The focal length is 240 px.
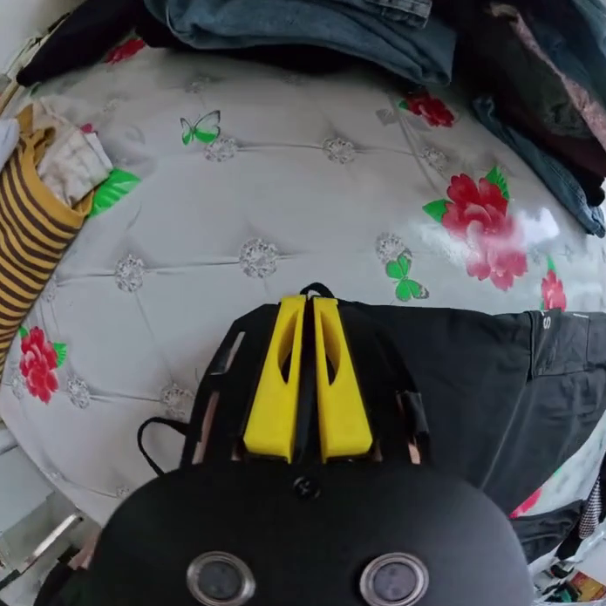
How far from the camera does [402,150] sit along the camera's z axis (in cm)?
24.5

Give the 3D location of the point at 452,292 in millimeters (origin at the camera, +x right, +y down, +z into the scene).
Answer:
(165, -11, 239)

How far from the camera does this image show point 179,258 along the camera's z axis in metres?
0.213

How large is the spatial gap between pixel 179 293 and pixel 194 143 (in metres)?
0.164

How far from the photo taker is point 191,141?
8.61 inches

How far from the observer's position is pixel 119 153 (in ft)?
0.681

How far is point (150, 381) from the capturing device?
0.204 meters

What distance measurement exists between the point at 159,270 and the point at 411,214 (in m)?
0.264

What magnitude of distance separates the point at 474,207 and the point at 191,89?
394 millimetres

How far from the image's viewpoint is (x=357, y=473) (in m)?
0.049

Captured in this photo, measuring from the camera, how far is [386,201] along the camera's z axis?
237 mm

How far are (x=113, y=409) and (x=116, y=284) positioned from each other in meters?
0.128

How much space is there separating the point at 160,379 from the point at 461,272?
0.336 m

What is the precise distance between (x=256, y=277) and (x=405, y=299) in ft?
0.483

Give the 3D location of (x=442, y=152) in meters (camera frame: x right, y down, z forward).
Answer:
(0.181, -0.197, 0.252)

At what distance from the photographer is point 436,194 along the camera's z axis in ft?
0.805

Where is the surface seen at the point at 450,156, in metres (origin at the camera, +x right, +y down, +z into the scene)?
(0.193, -0.193, 0.253)

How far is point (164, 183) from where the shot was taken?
8.41 inches
